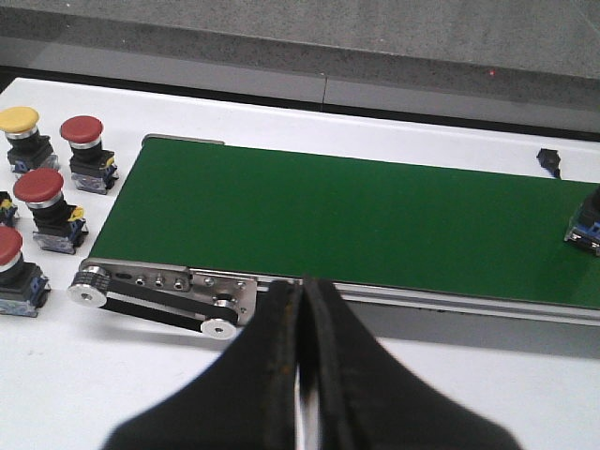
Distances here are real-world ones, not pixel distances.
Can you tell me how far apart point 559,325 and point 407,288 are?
17.5 centimetres

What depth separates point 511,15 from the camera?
675 millimetres

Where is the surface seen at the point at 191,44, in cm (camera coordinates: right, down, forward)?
(-13.4, -19.5, 56.5)

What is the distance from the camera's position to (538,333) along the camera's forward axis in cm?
41.0

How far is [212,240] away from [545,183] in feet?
1.050

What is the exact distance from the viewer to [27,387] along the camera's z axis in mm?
338

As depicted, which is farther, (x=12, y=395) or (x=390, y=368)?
(x=12, y=395)

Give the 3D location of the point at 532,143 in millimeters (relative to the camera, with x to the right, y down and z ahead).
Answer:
(306, -80, 611)

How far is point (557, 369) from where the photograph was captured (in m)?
0.387

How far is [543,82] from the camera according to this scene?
565 millimetres

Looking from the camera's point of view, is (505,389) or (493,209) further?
(493,209)

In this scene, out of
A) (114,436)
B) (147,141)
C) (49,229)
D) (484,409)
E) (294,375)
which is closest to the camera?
(114,436)

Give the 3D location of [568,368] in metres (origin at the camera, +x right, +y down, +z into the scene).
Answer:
(0.224, 0.138, 0.389)

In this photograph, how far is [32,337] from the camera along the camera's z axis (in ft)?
1.200

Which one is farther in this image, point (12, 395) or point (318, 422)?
point (12, 395)

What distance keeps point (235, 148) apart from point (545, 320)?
0.992 ft

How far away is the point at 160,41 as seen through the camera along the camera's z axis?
22.30 inches

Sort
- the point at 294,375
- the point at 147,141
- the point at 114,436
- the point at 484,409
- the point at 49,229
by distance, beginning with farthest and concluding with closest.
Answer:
the point at 147,141 → the point at 49,229 → the point at 484,409 → the point at 294,375 → the point at 114,436

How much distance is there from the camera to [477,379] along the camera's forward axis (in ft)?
1.229

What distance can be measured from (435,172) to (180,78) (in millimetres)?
358

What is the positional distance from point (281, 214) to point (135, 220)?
0.118 metres

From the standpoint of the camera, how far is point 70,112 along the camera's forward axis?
568mm

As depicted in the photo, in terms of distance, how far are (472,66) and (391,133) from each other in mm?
123
